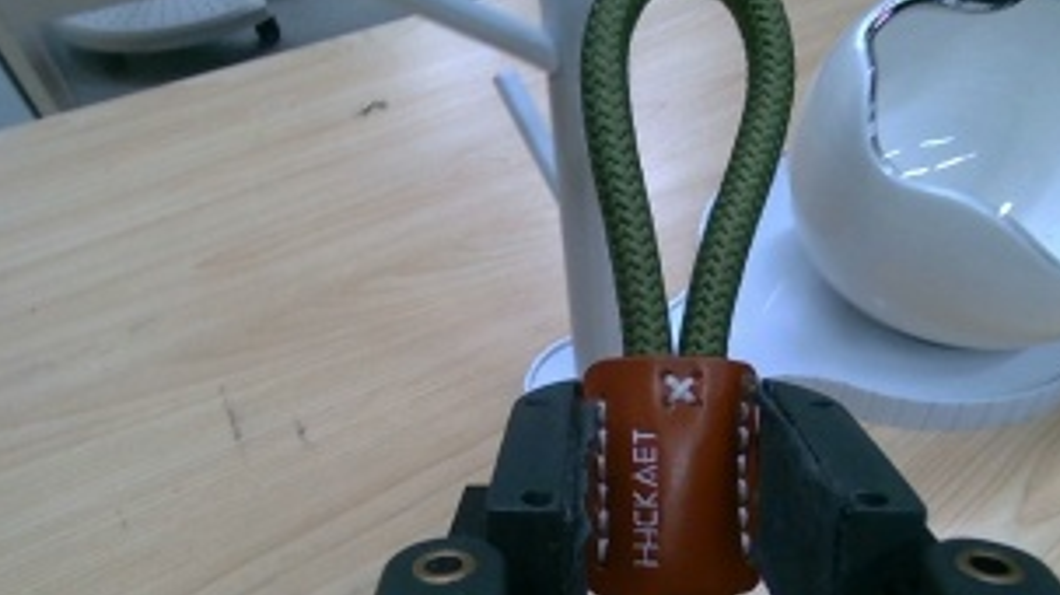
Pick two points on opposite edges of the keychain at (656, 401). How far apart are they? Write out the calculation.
Physical size ≈ 2.3 cm
Endpoints: (582, 395), (756, 410)
Size in the image = sqrt((756 - 582)^2 + (410 - 395)^2) = 175 px
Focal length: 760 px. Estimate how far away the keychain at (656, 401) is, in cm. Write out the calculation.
Distance = focal length * physical size / size in the image = 760 * 2.3 / 175 = 10.0 cm
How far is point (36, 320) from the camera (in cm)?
31.6
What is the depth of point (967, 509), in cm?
24.9
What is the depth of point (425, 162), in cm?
38.7
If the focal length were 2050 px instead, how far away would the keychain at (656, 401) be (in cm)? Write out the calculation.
Distance = focal length * physical size / size in the image = 2050 * 2.3 / 175 = 26.9 cm
